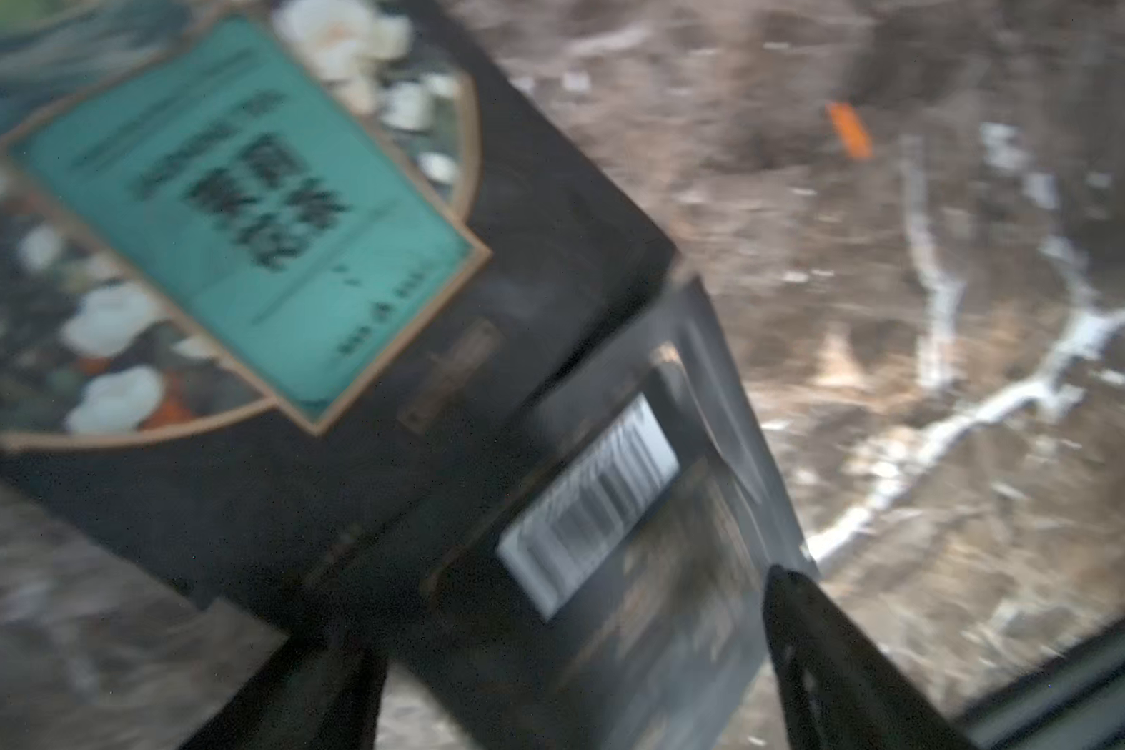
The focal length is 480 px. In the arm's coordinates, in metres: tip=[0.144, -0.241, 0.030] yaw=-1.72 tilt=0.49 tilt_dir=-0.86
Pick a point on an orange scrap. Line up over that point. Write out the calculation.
Orange scrap: pixel (850, 130)
Where the gripper would land: (564, 543)
Gap right in the picture ≈ 0.076 m
Gap up in the picture ≈ 0.092 m
Picture right, in the arm's axes = (cos(yaw), sin(yaw)) = (cos(-1.72), sin(-1.72)) = (-0.149, -0.989)
Picture up, in the arm's axes = (-sin(yaw), cos(yaw)) = (0.989, -0.149)
Move = gap right × picture right + gap up × picture up = 0.076 × (-0.149, -0.989) + 0.092 × (0.989, -0.149) = (0.080, -0.089) m
Goal = tip + move = (0.144, -0.241) + (0.080, -0.089) = (0.224, -0.330) m
Distance to move = √(0.080² + (-0.089)²) = 0.120 m
Lined up before moving (within 0.02 m)? 0.120 ≥ 0.02, so no
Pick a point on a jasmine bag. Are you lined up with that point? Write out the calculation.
Jasmine bag: pixel (250, 216)
Where the gripper would land: (564, 543)
Gap right in the picture ≈ -0.052 m
Gap up in the picture ≈ 0.067 m
Picture right, in the arm's axes = (cos(yaw), sin(yaw)) = (cos(-1.72), sin(-1.72)) = (-0.149, -0.989)
Picture up, in the arm's axes = (-sin(yaw), cos(yaw)) = (0.989, -0.149)
Move = gap right × picture right + gap up × picture up = -0.052 × (-0.149, -0.989) + 0.067 × (0.989, -0.149) = (0.074, 0.041) m
Goal = tip + move = (0.144, -0.241) + (0.074, 0.041) = (0.218, -0.200) m
Distance to move = √(0.074² + 0.041²) = 0.085 m
Lined up (within 0.02 m)? 0.085 ≥ 0.02, so no
